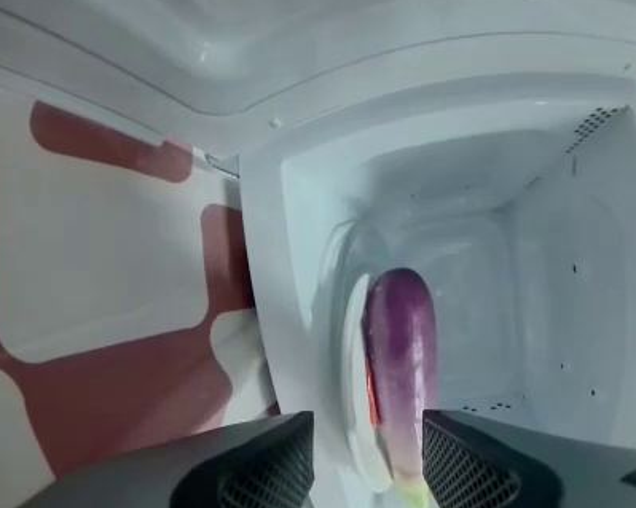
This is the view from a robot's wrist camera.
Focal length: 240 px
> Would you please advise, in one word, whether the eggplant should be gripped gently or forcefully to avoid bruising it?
Gently
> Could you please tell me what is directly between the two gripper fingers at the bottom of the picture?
A purple eggplant
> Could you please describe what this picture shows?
A gripper is reaching toward a purple eggplant that lies beside a thin white object inside an open white container, with a red and white patterned surface to the left.
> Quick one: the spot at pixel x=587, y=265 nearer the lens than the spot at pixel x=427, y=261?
Yep.
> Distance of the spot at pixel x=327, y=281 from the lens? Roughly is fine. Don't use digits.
Six inches.
